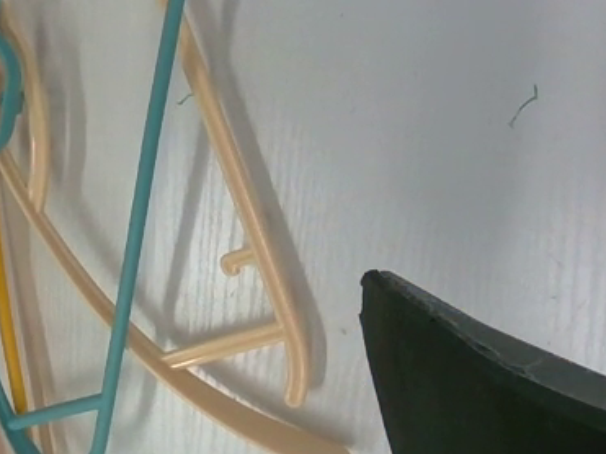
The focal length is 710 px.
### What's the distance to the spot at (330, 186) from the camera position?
Roughly 30 centimetres

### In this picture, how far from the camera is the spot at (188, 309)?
Roughly 32 centimetres

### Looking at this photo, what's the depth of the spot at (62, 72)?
Roughly 32 centimetres

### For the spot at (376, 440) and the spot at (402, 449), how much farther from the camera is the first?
Roughly 18 centimetres

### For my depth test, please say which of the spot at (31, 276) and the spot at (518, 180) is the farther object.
The spot at (31, 276)

